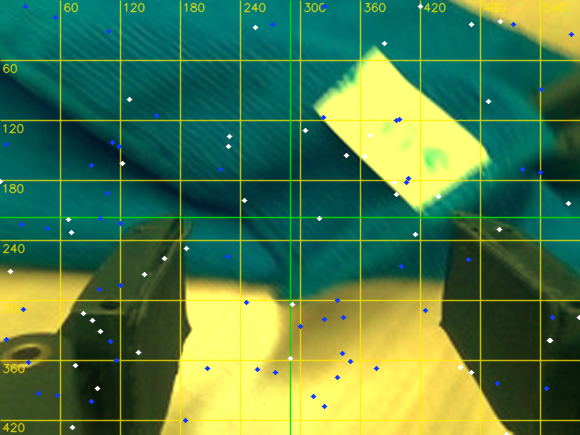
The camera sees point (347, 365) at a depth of 14.1 cm.
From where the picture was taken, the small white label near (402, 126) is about 16.3 cm away.
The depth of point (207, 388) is 13.2 cm.
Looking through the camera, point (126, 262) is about 8.2 cm away.
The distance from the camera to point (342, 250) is 14.9 cm.
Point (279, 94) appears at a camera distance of 16.4 cm.
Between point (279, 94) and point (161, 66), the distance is 3.6 cm.
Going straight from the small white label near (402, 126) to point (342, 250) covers 4.3 cm.
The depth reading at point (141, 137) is 15.7 cm.
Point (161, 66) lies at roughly 15.9 cm from the camera.
